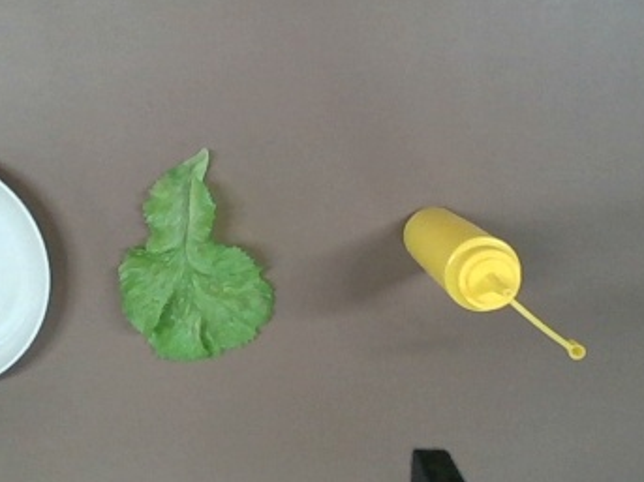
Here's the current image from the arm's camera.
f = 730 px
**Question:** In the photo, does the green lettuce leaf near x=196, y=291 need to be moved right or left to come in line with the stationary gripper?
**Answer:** Right

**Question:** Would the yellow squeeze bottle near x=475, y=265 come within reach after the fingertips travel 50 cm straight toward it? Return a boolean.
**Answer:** True

